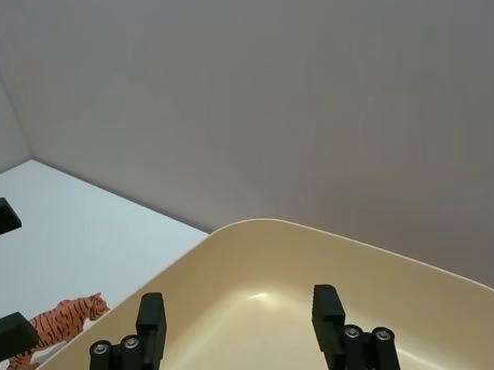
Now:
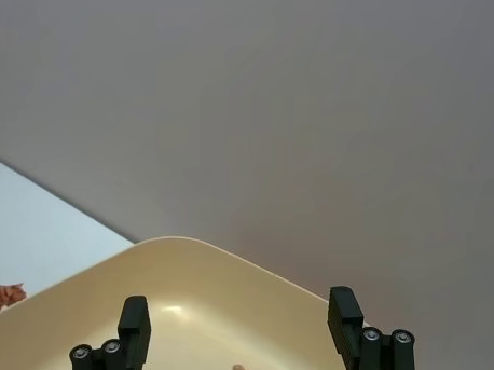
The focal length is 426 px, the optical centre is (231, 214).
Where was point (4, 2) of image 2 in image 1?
[28, 3]
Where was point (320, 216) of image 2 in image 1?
[418, 172]
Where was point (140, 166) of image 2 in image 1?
[197, 150]
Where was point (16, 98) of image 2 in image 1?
[57, 102]
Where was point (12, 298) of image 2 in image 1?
[93, 309]
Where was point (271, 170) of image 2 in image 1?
[350, 129]
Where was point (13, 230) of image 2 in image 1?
[79, 236]
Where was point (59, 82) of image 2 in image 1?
[97, 76]
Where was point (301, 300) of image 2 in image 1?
[408, 271]
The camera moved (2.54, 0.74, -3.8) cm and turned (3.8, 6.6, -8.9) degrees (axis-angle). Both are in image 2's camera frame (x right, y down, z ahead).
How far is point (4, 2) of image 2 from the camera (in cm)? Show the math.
Match in image 1: (28, 3)
Lens distortion: small
Corrected for the turn = (28, 3) rotated by (-3.8, -6.6, 8.9) degrees = (7, -7)
Disparity in y = -7 - 2 = -9 px, too small to triangulate
Depth by eye ≈ 54.8 cm
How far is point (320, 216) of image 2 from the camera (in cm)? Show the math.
Match in image 1: (418, 172)
Lens distortion: small
Corrected for the turn = (418, 172) rotated by (-3.8, -6.6, 8.9) degrees = (364, 226)
Disparity in x = 364 - 320 = 44 px
Pixels from centre = 364 - 231 = 133 px
Depth = (focal length * move right - pixels from centre * move ahead) / disparity = (426 * 2.54 - 133 * (-3.8)) / 44 = (1082.04 - (-505.4)) / 44 = 1587.44 / 44 = 36.1 cm
